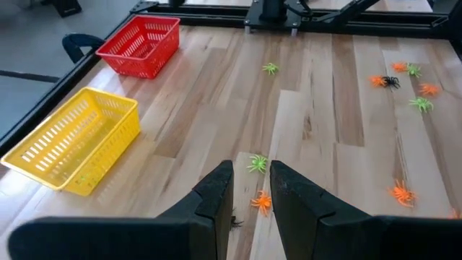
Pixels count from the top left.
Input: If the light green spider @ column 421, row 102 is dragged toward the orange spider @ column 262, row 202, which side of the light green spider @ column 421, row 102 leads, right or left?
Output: Left.
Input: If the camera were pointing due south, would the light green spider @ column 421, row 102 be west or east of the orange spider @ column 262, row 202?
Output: West.
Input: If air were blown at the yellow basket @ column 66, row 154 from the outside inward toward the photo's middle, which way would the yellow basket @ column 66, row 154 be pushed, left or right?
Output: Right.
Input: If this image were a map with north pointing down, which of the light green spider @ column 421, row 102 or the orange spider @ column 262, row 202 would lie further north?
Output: The orange spider.
